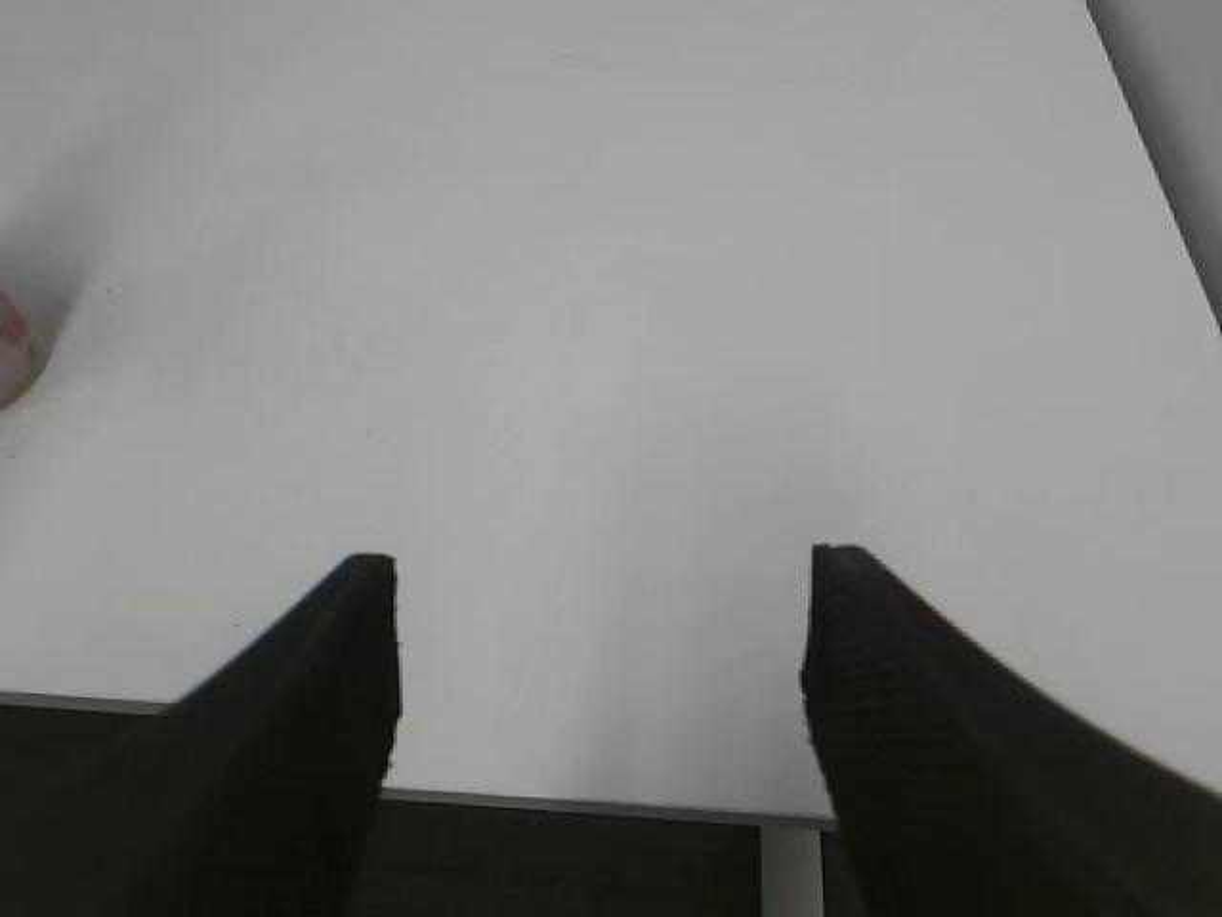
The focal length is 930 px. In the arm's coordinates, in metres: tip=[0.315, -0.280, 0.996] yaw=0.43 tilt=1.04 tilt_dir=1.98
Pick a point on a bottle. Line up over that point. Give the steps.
Bottle: pixel (10, 344)
Going straight down, the gripper lands at: (574, 907)
Error right in the picture ≈ -0.257 m
Error up in the picture ≈ 0.232 m
Picture right, in the arm's axes = (cos(yaw), sin(yaw)) = (cos(0.43), sin(0.43)) = (0.909, 0.417)
Picture up, in the arm's axes = (-sin(yaw), cos(yaw)) = (-0.417, 0.909)
Move = error right · picture right + error up · picture up = -0.257 · (0.909, 0.417) + 0.232 · (-0.417, 0.909) = (-0.330, 0.104) m
New position = tip + move = (0.315, -0.280) + (-0.330, 0.104) = (-0.015, -0.176) m
Distance to move = √((-0.330)² + 0.104²) = 0.346 m
Lined up before the move (within 0.02 m)? 0.346 ≥ 0.02, so no
